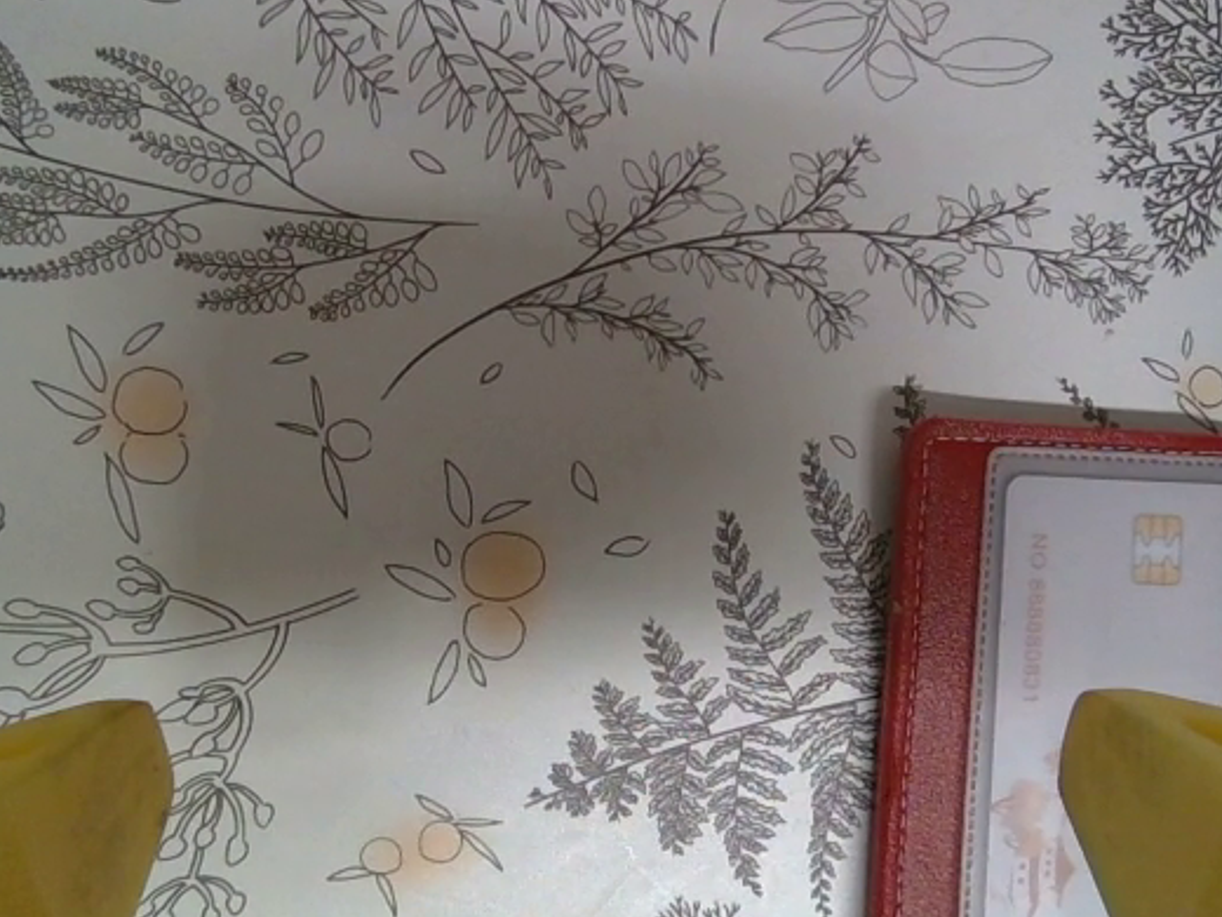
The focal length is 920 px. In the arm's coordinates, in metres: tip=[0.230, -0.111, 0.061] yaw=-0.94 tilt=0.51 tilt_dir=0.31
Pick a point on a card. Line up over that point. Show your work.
Card: pixel (1159, 659)
Where the gripper would land: (562, 631)
Gap right in the picture ≈ 0.096 m
Gap up in the picture ≈ -0.007 m
Picture right, in the arm's axes = (cos(yaw), sin(yaw)) = (cos(-0.94), sin(-0.94)) = (0.590, -0.808)
Picture up, in the arm's axes = (-sin(yaw), cos(yaw)) = (0.808, 0.590)
Move = gap right × picture right + gap up × picture up = 0.096 × (0.590, -0.808) + (-0.007) × (0.808, 0.590) = (0.051, -0.082) m
Target = tip + move = (0.230, -0.111) + (0.051, -0.082) = (0.281, -0.193) m
Distance to move = √(0.051² + (-0.082)²) = 0.097 m
Already lined up (within 0.02 m)? 0.097 ≥ 0.02, so no
